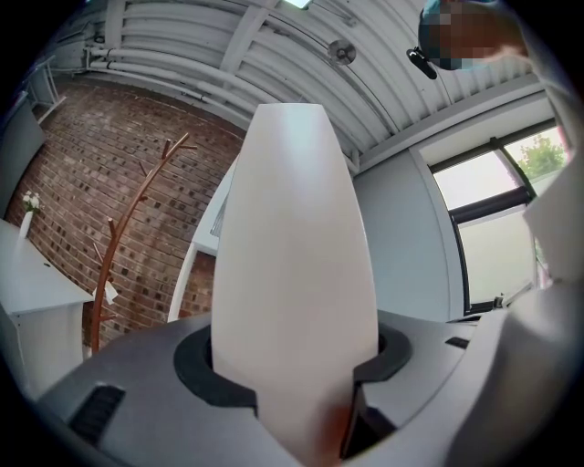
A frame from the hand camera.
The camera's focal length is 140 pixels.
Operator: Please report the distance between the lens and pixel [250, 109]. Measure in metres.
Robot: 0.999 m
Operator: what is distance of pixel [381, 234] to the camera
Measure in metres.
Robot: 1.193 m
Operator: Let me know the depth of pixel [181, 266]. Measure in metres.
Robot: 0.710 m
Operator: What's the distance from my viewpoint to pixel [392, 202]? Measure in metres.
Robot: 1.196 m
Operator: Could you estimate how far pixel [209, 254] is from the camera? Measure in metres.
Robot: 0.801 m
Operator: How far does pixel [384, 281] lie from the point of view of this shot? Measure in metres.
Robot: 1.016 m
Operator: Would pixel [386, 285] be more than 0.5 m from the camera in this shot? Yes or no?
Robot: yes
